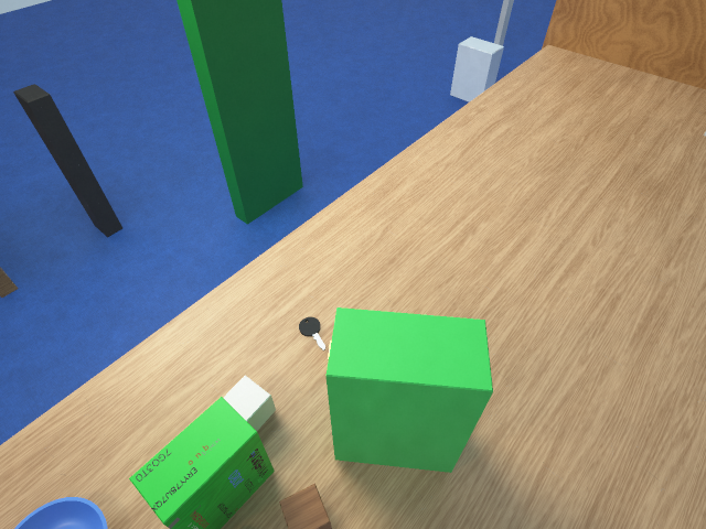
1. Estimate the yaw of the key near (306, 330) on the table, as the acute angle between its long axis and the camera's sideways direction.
about 41°
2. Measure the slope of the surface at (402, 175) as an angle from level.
about 0°
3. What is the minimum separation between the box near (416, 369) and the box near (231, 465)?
about 5.7 centimetres
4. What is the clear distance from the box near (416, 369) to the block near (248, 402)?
about 6.6 centimetres
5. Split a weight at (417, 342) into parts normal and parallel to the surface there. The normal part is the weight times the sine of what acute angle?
about 90°
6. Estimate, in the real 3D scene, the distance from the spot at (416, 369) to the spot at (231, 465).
about 16.2 centimetres
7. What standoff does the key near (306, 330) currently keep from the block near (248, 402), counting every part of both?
about 8.1 centimetres
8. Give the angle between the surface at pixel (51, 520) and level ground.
about 40°
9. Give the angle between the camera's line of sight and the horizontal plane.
about 48°
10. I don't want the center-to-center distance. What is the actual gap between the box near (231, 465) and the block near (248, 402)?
about 0.5 centimetres
